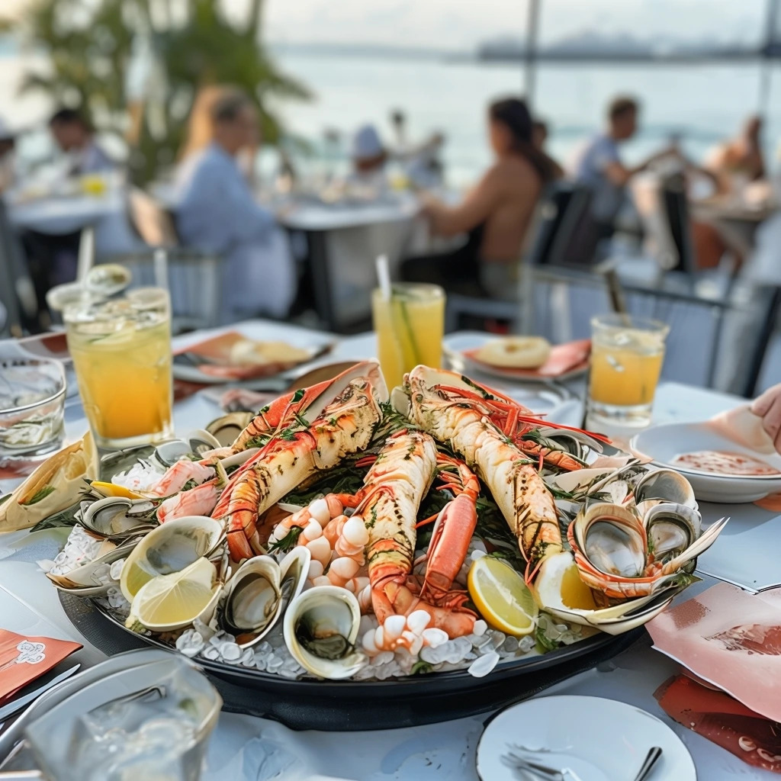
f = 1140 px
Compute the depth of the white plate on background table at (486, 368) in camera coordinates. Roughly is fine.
~1.35 metres
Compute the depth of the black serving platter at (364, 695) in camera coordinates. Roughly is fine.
~0.73 metres
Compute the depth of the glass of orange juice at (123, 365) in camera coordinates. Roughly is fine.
~1.17 metres
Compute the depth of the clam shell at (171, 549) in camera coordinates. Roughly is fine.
~0.81 metres
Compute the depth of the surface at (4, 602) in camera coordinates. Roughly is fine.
~0.88 metres
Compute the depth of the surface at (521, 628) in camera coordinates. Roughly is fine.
~0.75 metres
